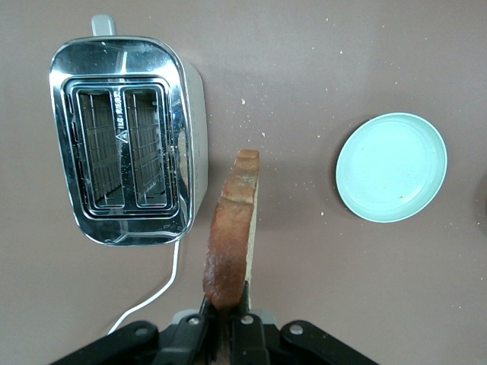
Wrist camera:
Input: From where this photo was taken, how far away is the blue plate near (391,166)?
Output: Looks like 53.7 centimetres.
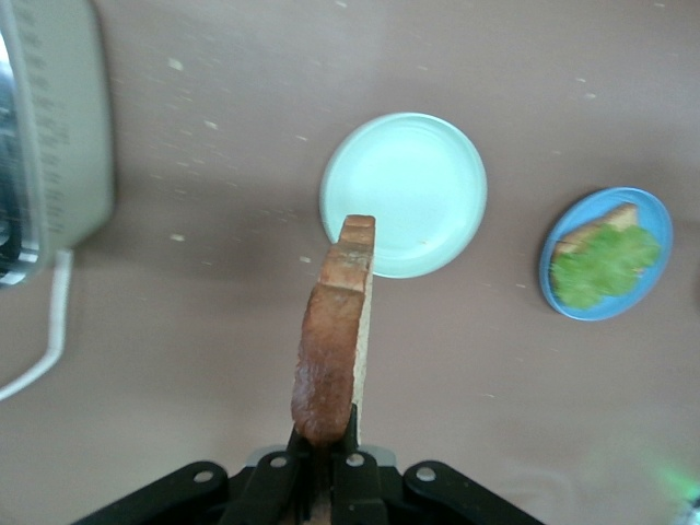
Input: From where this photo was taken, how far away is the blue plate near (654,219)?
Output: Looks like 59.3 centimetres.
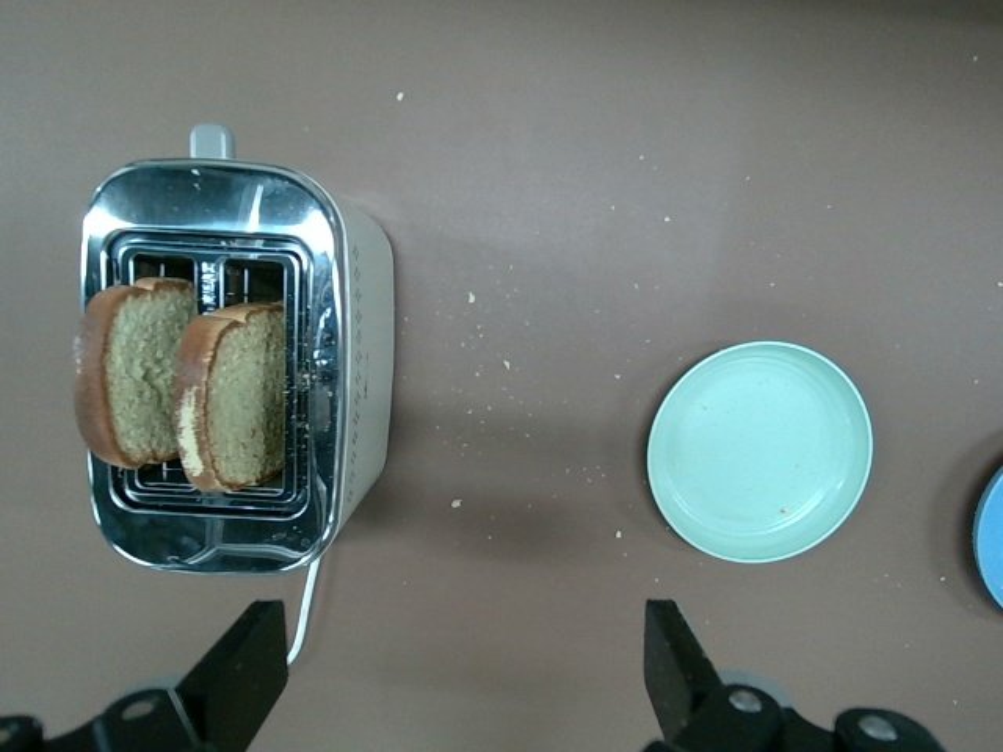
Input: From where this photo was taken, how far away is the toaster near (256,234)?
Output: Looks like 34.1 centimetres.
